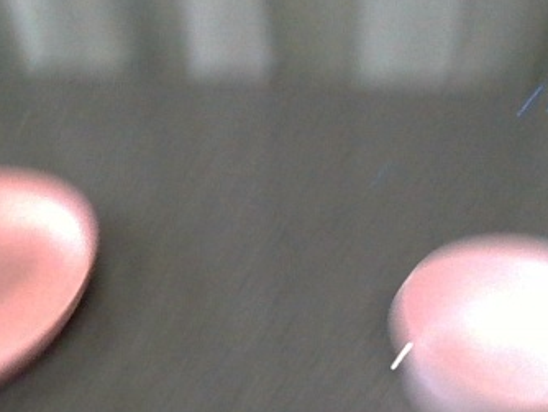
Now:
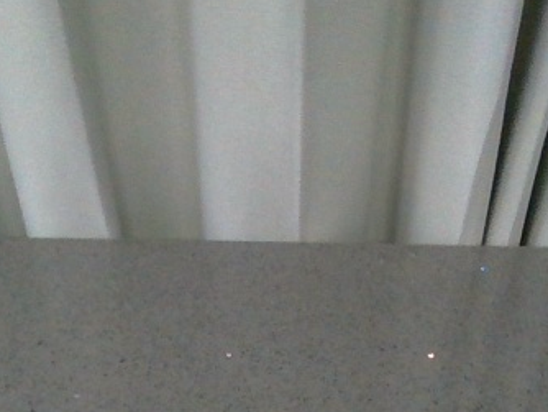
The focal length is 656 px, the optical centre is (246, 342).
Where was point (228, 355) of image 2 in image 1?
[376, 177]
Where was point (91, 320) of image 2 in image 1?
[254, 143]
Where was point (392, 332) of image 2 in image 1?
[530, 169]
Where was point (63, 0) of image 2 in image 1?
out of view
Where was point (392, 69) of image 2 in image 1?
out of view
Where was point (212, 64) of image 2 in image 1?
out of view
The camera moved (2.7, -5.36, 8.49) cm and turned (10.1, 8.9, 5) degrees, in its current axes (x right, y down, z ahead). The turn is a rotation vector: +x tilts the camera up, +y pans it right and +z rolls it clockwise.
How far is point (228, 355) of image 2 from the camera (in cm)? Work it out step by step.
In image 1: (376, 177)
Lens distortion: small
With the camera's turn undone = (376, 177) rotated by (-10.1, -8.9, -5) degrees = (261, 292)
Shift in y = 292 - 355 = -63 px
Pixels from centre = 292 - 342 = -50 px
Depth = (focal length * move down - pixels from centre * move ahead) / shift = (656 * (-5.36) - (-50) * 8.49) / (-63) = (-3516.16 - (-424.5)) / (-63) = -3091.66 / (-63) = 49.1 cm
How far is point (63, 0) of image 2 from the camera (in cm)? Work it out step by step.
In image 1: out of view, so can't triangulate
Estimated depth: about 50.5 cm
